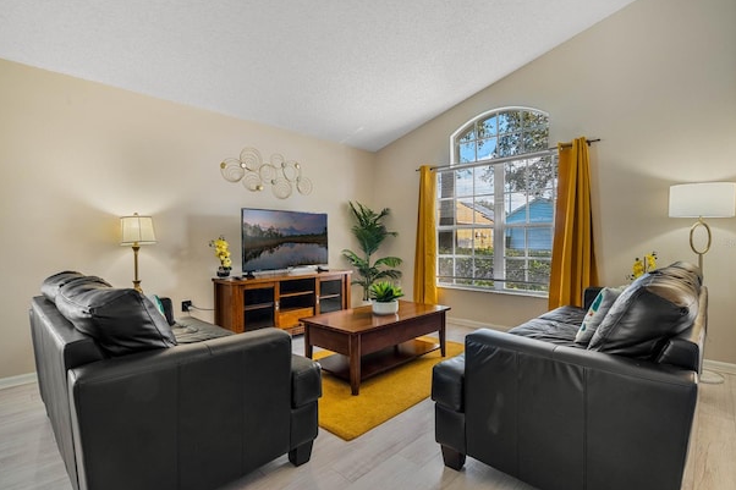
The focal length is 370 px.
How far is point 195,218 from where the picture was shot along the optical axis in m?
3.91

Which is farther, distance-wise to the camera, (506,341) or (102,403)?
(506,341)

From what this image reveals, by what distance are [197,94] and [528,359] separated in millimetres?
3685

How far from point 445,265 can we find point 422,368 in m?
2.16

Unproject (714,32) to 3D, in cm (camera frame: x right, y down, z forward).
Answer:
(291, -178, 306)

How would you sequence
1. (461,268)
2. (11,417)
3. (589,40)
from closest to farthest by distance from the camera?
(11,417), (589,40), (461,268)

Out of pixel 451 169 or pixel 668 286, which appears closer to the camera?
pixel 668 286

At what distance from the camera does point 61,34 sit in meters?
2.69

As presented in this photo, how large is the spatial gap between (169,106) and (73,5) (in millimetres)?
1257

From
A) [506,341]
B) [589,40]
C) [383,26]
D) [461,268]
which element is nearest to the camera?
[506,341]

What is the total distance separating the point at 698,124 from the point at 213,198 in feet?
15.2

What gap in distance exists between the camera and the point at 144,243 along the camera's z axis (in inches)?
135

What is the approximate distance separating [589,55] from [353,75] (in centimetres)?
242

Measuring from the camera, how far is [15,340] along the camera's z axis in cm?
295

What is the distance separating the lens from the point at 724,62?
3027 millimetres

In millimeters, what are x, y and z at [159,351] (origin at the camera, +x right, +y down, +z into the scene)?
(-789, 403, 1441)

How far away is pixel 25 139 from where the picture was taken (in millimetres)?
2952

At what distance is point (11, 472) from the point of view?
1820 mm

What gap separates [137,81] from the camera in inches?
130

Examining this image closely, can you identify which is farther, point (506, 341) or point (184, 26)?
point (184, 26)

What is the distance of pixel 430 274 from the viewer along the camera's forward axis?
195 inches

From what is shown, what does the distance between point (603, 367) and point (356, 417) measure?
1.46 m

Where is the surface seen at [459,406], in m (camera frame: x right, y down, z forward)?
(0.42, 0.74, 1.70)
